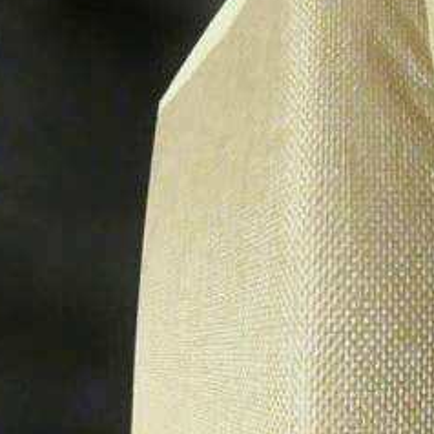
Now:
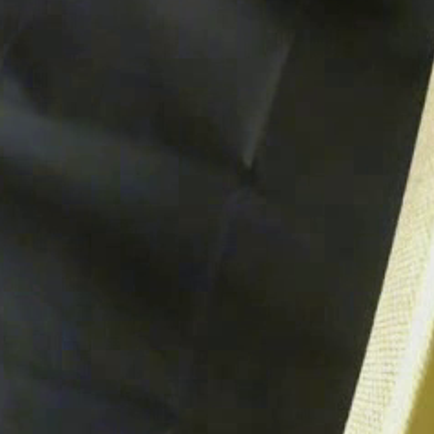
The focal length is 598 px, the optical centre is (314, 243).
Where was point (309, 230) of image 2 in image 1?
[32, 214]
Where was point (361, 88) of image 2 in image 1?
[67, 70]
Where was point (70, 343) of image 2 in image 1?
out of view
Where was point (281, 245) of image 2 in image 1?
[9, 232]
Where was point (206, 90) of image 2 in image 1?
out of view
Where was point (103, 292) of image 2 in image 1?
out of view
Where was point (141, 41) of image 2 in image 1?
out of view
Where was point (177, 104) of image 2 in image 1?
out of view
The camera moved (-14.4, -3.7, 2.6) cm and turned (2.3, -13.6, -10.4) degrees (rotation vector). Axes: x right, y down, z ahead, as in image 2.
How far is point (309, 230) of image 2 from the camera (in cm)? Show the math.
Same point in image 1: (32, 214)
Lens distortion: too large to triangulate
Depth by eye ≈ 63.8 cm
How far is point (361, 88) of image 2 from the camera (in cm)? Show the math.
Same point in image 1: (67, 70)
Lens distortion: too large to triangulate
Depth by eye ≈ 66.9 cm
